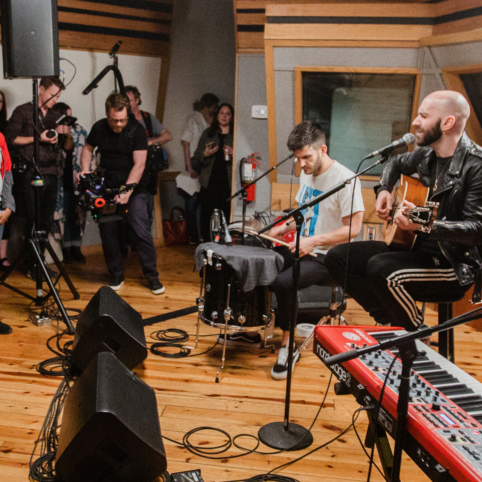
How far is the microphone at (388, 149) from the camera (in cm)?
268.2
